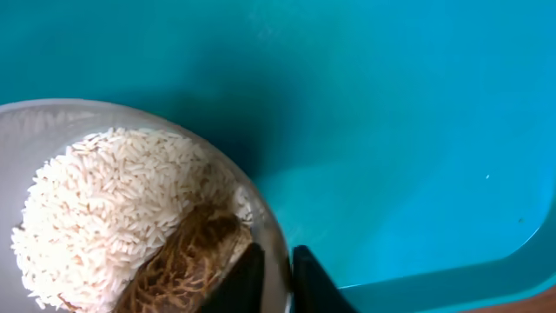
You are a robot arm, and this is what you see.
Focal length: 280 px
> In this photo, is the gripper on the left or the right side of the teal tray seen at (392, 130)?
left
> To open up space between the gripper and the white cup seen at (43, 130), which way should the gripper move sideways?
right
